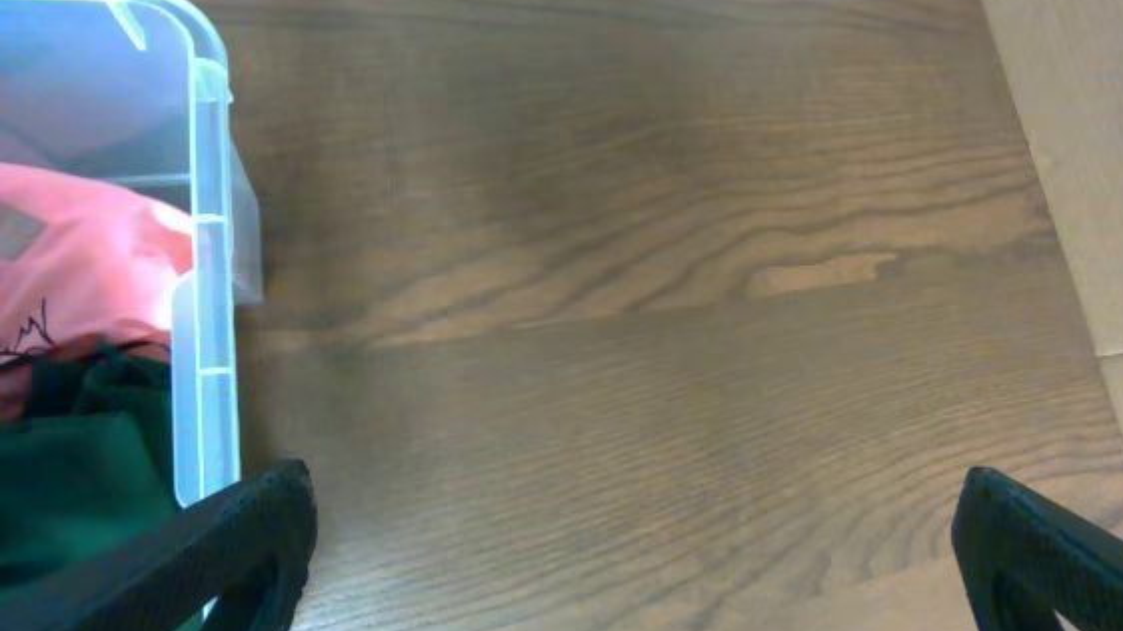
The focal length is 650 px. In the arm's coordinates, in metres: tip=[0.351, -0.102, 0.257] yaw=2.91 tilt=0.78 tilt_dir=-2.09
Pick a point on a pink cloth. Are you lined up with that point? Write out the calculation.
Pink cloth: pixel (90, 240)
Where the gripper would land if lowered straight down: (496, 494)
Gap right in the picture ≈ -0.192 m
Gap up in the picture ≈ 0.107 m
Picture right, in the arm's axes = (cos(yaw), sin(yaw)) = (cos(2.91), sin(2.91)) = (-0.973, 0.230)
Picture up, in the arm's axes = (-sin(yaw), cos(yaw)) = (-0.230, -0.973)
Move = gap right · picture right + gap up · picture up = -0.192 · (-0.973, 0.230) + 0.107 · (-0.230, -0.973) = (0.162, -0.148) m
New position = tip + move = (0.351, -0.102) + (0.162, -0.148) = (0.513, -0.250) m
Length of the move = √(0.162² + (-0.148)²) = 0.219 m
Lined up (within 0.02 m)? 0.219 ≥ 0.02, so no
